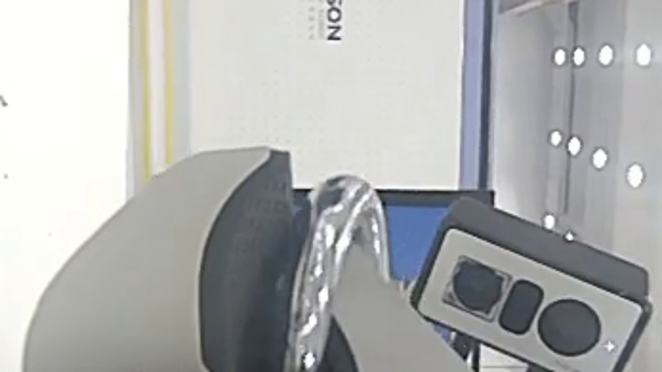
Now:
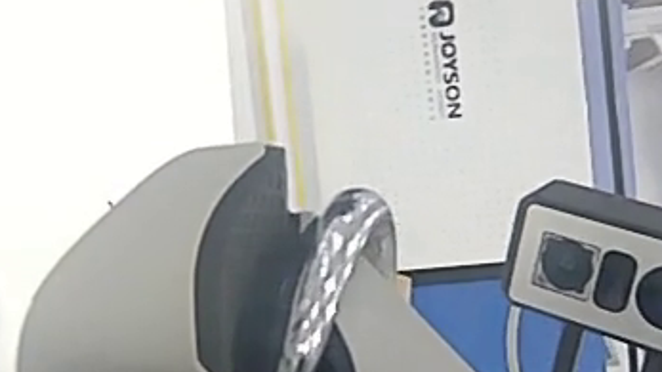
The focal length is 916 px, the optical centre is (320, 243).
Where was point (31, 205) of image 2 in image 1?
out of view
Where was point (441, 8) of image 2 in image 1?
out of view
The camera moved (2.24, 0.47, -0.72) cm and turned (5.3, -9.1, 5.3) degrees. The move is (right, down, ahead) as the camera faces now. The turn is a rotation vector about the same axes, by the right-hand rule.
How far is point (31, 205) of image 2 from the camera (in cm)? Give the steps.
Match in image 1: out of view, so can't triangulate
Estimated depth: about 40.5 cm
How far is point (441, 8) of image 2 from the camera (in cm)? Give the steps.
Match in image 1: out of view, so can't triangulate
Estimated depth: about 314.2 cm
